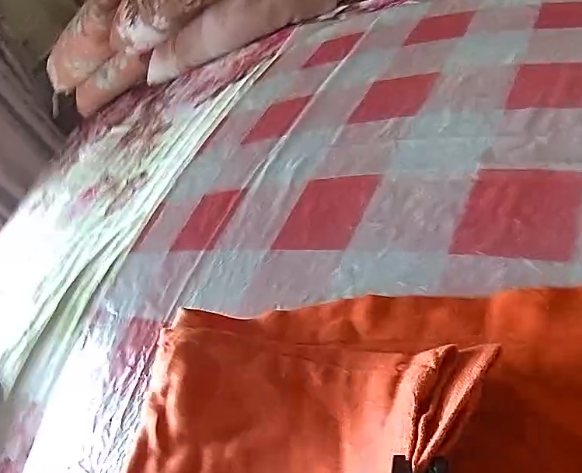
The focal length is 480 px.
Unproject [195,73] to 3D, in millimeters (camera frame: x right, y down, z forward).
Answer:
(-277, -450, 1254)

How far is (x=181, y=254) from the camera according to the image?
35.6cm

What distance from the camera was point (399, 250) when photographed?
0.232 metres

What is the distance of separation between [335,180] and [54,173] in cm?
166.1

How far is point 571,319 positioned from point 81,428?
1.038ft

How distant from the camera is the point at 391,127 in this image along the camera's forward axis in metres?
0.309

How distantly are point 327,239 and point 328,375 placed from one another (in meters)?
0.106

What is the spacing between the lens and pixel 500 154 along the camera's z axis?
0.782 ft

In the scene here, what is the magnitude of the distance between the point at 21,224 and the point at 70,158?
11.03 inches

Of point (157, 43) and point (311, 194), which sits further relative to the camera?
point (157, 43)

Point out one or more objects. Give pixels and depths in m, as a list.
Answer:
- red-and-white checked bed cover (531,148): 0.229 m

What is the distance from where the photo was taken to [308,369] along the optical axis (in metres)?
0.183

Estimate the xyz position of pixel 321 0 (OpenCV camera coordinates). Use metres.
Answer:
(0.034, -0.540, 1.005)

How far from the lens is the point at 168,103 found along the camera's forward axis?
47.46 inches

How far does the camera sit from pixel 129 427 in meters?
0.270

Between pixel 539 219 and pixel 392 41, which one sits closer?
pixel 539 219

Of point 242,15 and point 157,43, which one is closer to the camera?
point 242,15

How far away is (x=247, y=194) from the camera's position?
354 mm
